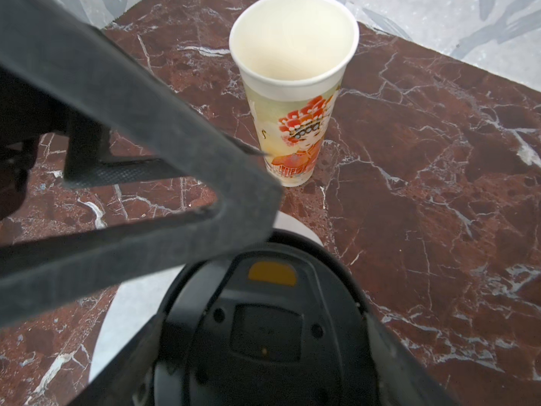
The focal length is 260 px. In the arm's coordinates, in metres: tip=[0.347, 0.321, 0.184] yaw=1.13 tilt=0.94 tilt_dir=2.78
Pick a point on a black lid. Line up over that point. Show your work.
Black lid: pixel (260, 325)
Going straight down, the gripper lands at: (262, 326)
Gap right in the image ~ 0.000 m
Gap up in the image ~ 0.000 m
Image right, in the arm's axes = (cos(yaw), sin(yaw)) = (cos(1.13), sin(1.13)) = (0.427, 0.904)
Image up, in the arm's axes = (-sin(yaw), cos(yaw)) = (-0.904, 0.427)
Move = gap right * image right + gap up * image up = 0.000 * (0.427, 0.904) + 0.000 * (-0.904, 0.427) = (0.000, 0.000) m
New position = tip + move = (0.347, 0.321) + (0.000, 0.000) = (0.347, 0.321) m
Length of the move = sqrt(0.000**2 + 0.000**2) = 0.000 m
Lined up already (within 0.02 m)? 0.000 < 0.02, so yes
